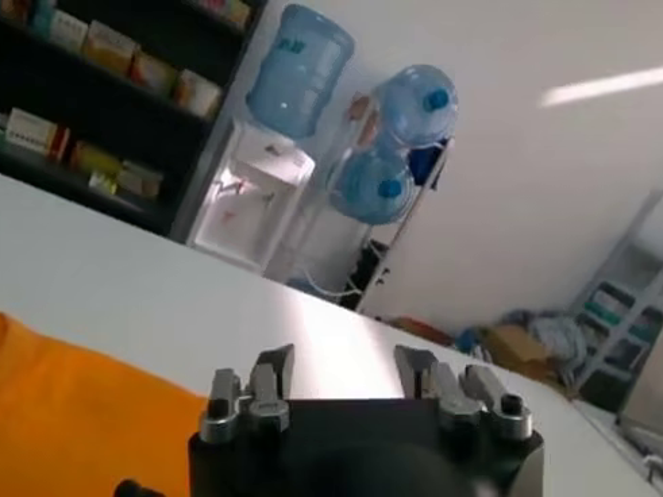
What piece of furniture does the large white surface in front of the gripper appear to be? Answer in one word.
Table
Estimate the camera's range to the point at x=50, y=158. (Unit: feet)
About 5.1 feet
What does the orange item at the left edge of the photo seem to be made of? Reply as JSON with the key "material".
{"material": "fabric"}
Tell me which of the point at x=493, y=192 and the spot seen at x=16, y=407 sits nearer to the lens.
The spot seen at x=16, y=407
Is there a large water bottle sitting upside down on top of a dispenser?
Yes, a large blue water bottle is sitting upside down on a white dispenser.
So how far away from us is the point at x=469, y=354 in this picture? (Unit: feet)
About 6.9 feet
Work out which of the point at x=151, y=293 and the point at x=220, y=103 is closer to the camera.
The point at x=151, y=293
